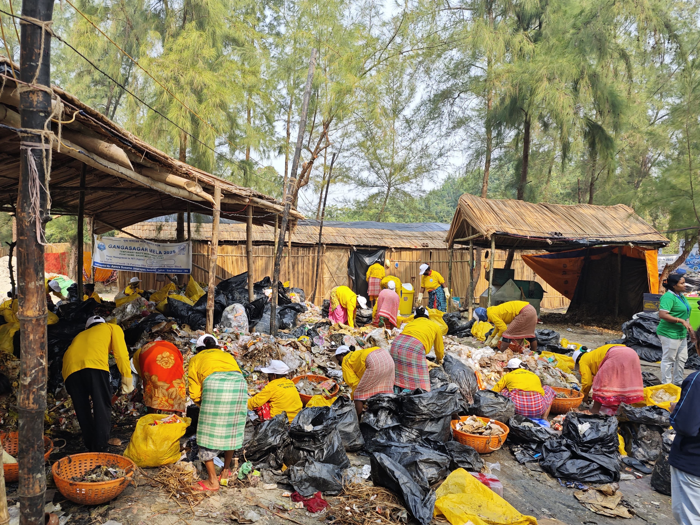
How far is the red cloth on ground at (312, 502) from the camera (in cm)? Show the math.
Edge pixels: (293, 501), (326, 501)
Physical span ≈ 28.3 cm
Span in pixels = 326 - 293 = 33 px
Focal length ≈ 450 px
Depth = focal length * physical span / span in pixels = 450 * 28.3 / 33 = 385.9 cm
